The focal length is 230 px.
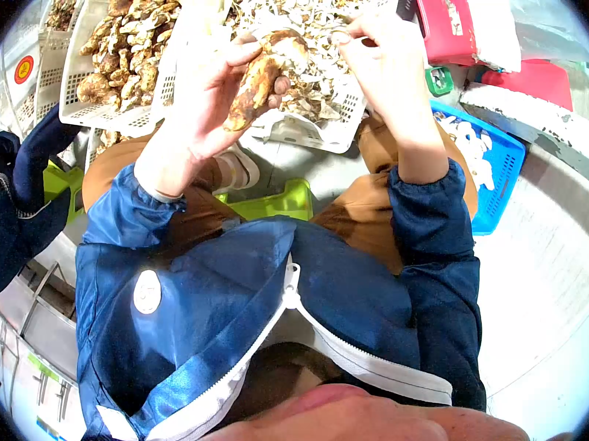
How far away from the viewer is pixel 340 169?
0.788 metres

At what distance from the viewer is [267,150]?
2.426 feet

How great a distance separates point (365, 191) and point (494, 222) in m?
0.768

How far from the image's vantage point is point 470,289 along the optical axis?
0.657 feet

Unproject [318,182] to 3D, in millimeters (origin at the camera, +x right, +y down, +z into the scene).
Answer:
(89, -139, 829)

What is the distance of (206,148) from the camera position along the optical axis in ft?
0.659

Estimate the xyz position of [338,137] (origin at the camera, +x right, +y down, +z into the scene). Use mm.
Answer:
(81, -156, 398)

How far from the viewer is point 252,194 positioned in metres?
0.870

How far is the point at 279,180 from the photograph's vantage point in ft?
2.688

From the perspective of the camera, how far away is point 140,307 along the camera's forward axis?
0.122 m

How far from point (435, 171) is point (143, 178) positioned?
29.6 centimetres

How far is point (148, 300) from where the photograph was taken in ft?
0.405

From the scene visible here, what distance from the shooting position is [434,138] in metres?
0.179

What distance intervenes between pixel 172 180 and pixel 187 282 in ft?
0.400

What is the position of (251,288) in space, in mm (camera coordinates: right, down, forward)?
(-26, 41, 132)
